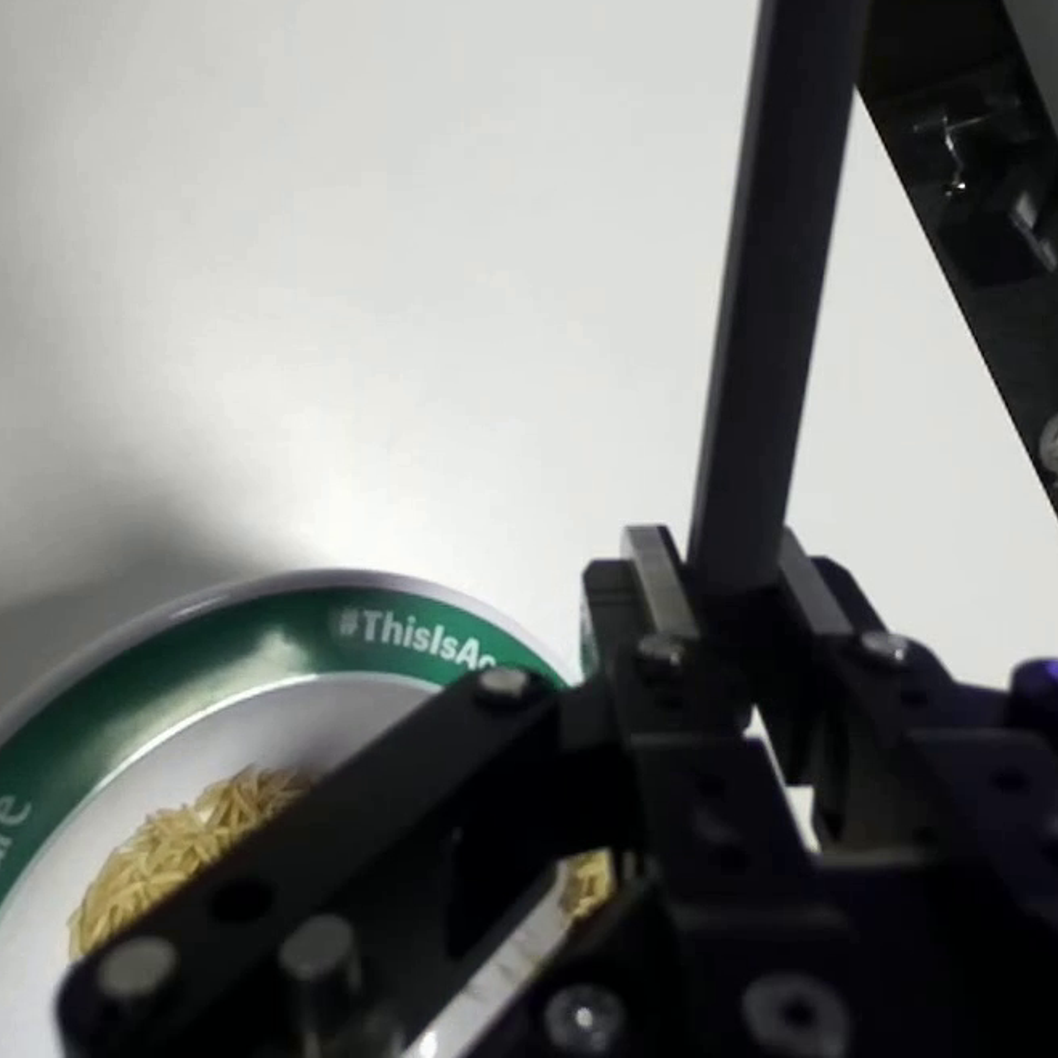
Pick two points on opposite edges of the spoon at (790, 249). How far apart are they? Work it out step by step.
Physical size ≈ 1.2 cm
Edges: (729, 241), (828, 254)
Size in the image = √((828 − 729)² + (254 − 241)²) = 100 px
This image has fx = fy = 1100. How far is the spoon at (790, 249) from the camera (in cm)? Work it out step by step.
Depth = focal length × physical size ÷ size in the image = 1100 × 1.2 ÷ 100 = 13.2 cm
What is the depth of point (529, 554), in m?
0.289
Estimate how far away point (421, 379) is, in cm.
27.1
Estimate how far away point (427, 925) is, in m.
0.104
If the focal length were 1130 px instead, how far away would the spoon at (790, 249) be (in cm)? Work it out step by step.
Depth = focal length × physical size ÷ size in the image = 1130 × 1.2 ÷ 100 = 13.6 cm
